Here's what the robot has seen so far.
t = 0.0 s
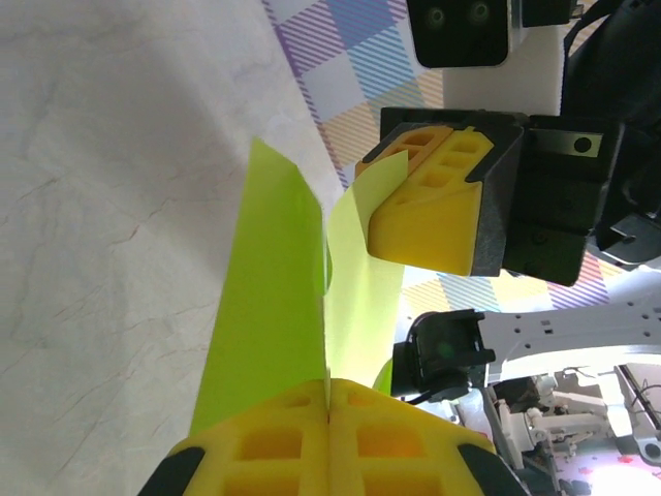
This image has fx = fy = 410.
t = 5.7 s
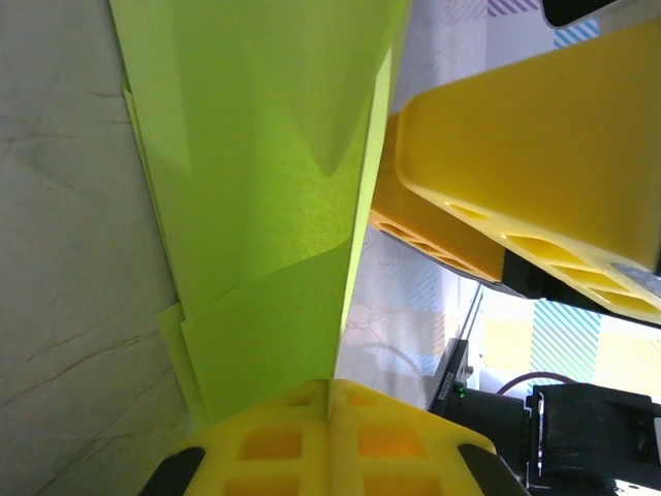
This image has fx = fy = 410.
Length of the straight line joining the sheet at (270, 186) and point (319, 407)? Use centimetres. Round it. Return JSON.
{"result_cm": 4}
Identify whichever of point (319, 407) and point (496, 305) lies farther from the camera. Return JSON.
{"result": "point (496, 305)"}
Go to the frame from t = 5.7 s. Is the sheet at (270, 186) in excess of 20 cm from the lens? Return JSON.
{"result": false}
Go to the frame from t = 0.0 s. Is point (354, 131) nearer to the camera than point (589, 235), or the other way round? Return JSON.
{"result": "point (589, 235)"}
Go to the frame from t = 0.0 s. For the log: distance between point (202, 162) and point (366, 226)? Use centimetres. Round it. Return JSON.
{"result_cm": 25}
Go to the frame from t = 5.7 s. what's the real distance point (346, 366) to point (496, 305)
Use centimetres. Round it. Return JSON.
{"result_cm": 55}
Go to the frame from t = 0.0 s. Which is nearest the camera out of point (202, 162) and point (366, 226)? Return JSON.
{"result": "point (366, 226)"}
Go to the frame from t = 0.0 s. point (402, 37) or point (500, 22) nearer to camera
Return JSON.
{"result": "point (500, 22)"}
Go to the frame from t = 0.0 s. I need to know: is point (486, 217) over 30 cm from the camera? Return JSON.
{"result": false}
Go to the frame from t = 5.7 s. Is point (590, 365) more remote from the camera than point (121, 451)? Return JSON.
{"result": true}
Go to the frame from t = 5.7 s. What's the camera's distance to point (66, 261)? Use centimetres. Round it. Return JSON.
{"result_cm": 6}
